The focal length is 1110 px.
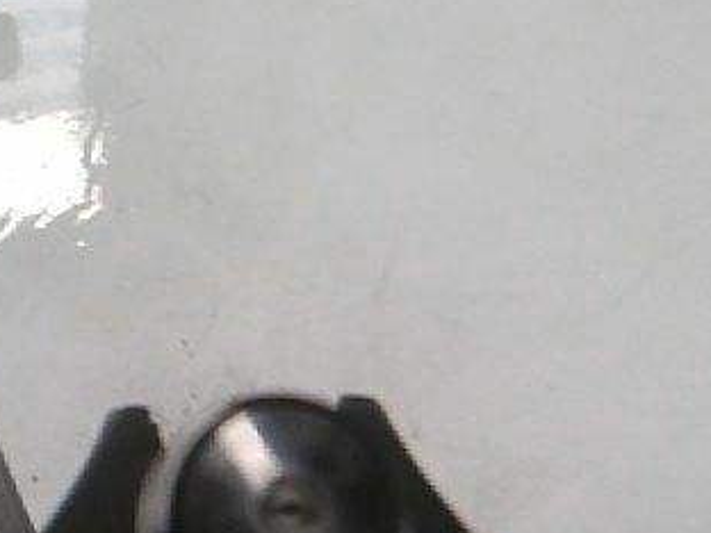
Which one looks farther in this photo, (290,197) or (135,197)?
(135,197)

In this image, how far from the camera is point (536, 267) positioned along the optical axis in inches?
13.67

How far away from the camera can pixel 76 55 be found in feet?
1.80

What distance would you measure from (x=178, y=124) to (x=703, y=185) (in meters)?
0.23

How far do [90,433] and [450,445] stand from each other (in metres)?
0.14

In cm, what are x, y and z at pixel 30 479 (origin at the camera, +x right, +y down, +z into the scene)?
(-11.8, 7.8, 40.4)

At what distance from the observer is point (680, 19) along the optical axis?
0.37m

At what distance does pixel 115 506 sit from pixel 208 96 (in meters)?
0.40

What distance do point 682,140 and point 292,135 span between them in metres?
0.15

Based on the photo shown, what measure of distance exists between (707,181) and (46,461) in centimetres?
24.4

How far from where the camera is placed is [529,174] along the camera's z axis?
36.7cm

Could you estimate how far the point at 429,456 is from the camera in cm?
33.3

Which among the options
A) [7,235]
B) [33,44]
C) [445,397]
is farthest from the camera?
[33,44]

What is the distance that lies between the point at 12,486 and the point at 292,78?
0.632 ft

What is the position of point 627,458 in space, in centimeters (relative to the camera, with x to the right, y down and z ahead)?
(6.9, 4.9, 30.4)

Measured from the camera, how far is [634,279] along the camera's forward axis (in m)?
0.33

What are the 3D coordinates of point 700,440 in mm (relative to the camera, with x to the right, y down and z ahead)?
(85, 43, 297)

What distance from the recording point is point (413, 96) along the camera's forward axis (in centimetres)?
41.2

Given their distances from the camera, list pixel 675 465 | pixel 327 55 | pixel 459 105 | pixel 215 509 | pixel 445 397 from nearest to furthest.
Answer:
pixel 215 509 < pixel 675 465 < pixel 445 397 < pixel 459 105 < pixel 327 55

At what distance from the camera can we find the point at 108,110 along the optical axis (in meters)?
0.51

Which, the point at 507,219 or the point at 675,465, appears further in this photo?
the point at 507,219

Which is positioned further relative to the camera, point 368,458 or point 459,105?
point 459,105

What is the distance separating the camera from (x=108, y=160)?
488 mm
